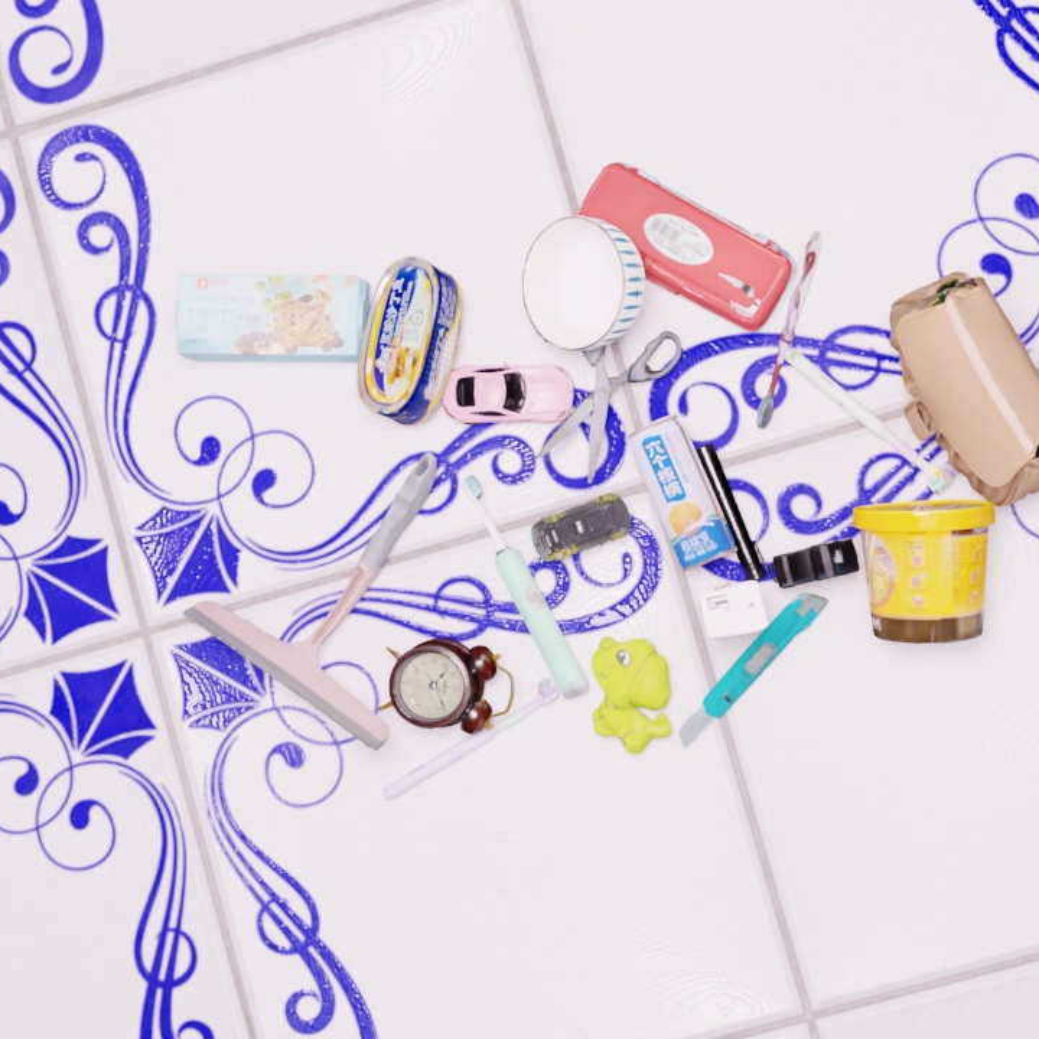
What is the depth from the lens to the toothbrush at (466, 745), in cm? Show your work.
Edge pixels: (382, 798), (554, 684)
True size across the view: about 18.9 cm
Apparent size = sqrt((554 - 382)^2 + (798 - 684)^2) = 206 px
Focal length: about 1320 px
Distance = focal length * true size / apparent size = 1320 * 18.9 / 206 = 121.1 cm
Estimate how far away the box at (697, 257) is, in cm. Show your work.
Edge pixels: (586, 193), (779, 299)
True size across the view: about 20.0 cm
Apparent size = sqrt((779 - 586)^2 + (299 - 193)^2) = 220 px
Distance = focal length * true size / apparent size = 1320 * 20.0 / 220 = 120.0 cm
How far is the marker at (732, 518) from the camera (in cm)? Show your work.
Edge pixels: (700, 443), (761, 580)
True size across the view: about 13.6 cm
Apparent size = sqrt((761 - 700)^2 + (580 - 443)^2) = 150 px
Distance = focal length * true size / apparent size = 1320 * 13.6 / 150 = 119.7 cm
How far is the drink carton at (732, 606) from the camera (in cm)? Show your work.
Edge pixels: (703, 614), (767, 614)
True size across the view: about 5.6 cm
Apparent size = 767 - 703 = 64 px
Distance = focal length * true size / apparent size = 1320 * 5.6 / 64 = 115.5 cm
